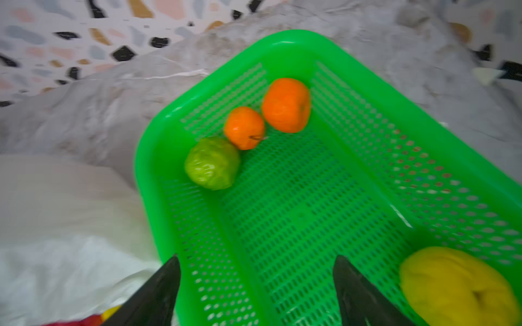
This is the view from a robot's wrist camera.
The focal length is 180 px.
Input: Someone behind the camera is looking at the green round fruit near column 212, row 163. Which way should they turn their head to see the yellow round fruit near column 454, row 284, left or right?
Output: right
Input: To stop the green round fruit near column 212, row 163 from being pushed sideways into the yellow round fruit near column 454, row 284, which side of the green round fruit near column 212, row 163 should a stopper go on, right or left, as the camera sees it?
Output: right
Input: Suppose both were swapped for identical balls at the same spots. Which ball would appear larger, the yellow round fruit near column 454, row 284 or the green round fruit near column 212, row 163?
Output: the yellow round fruit
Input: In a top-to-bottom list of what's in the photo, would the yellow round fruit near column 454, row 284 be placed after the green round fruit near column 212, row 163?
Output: yes
